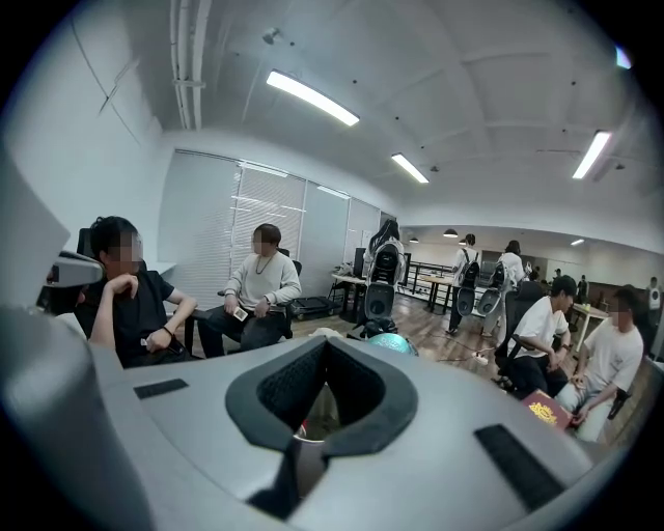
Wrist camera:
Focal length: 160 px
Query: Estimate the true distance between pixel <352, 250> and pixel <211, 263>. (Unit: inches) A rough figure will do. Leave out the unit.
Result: 108
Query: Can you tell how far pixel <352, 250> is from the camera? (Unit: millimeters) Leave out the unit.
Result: 3530
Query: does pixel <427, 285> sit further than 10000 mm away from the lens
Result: no
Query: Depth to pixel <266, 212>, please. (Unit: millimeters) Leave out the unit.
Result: 2355
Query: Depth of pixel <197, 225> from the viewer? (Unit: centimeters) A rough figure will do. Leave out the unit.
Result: 178
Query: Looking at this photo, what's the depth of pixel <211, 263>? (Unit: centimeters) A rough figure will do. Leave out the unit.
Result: 196
